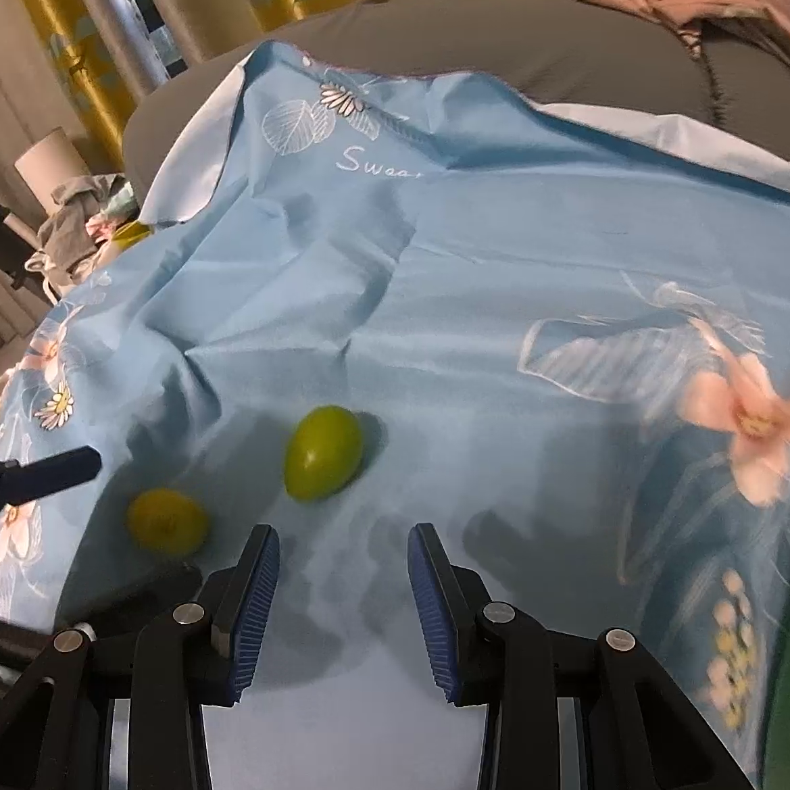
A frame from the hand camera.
Does a 7 centimetres opening suffice to grasp the yellow-green fruit at <324, 454> across its width?
Options: No | Yes
Yes
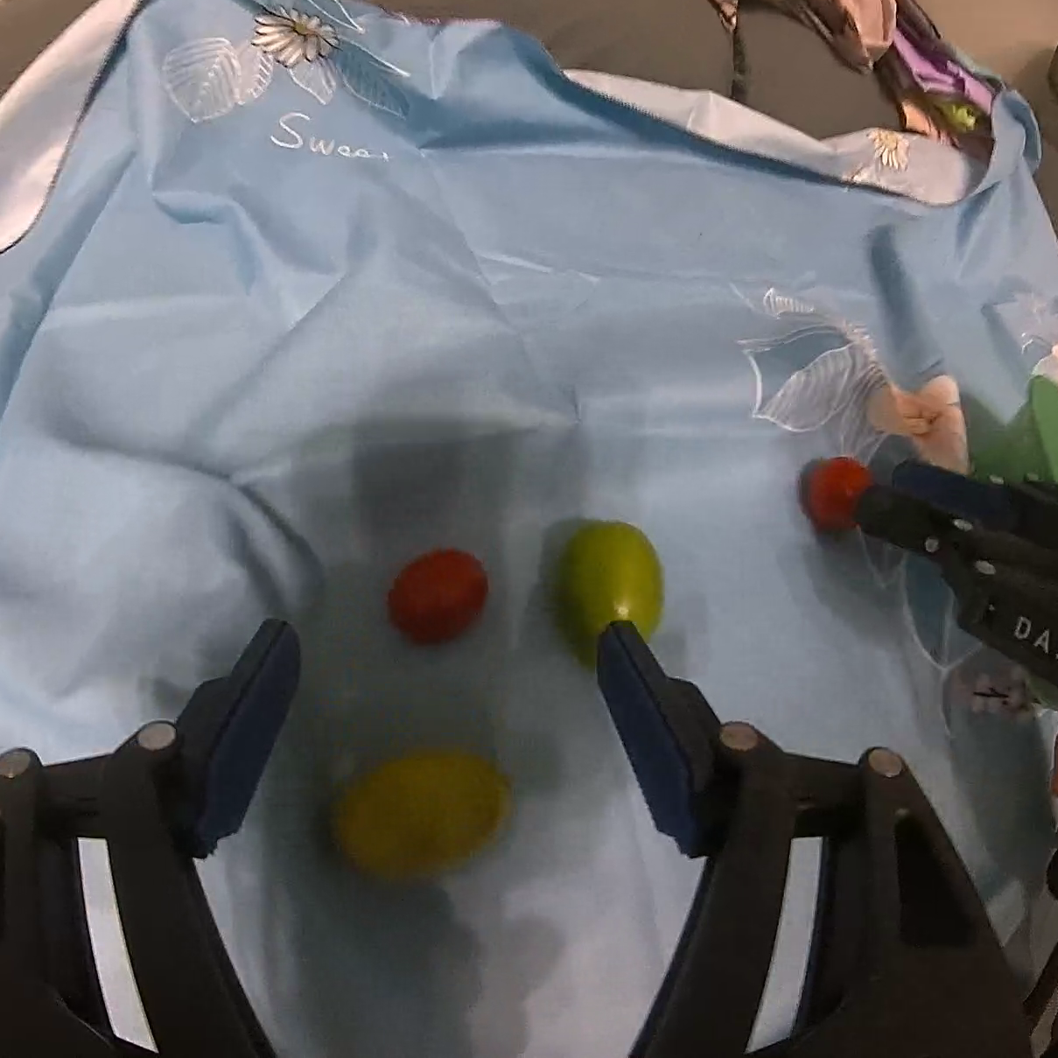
Does a 6.1 centimetres opening suffice to grasp the dark red round tomato at <437, 593> across its width?
Options: Yes | No
Yes
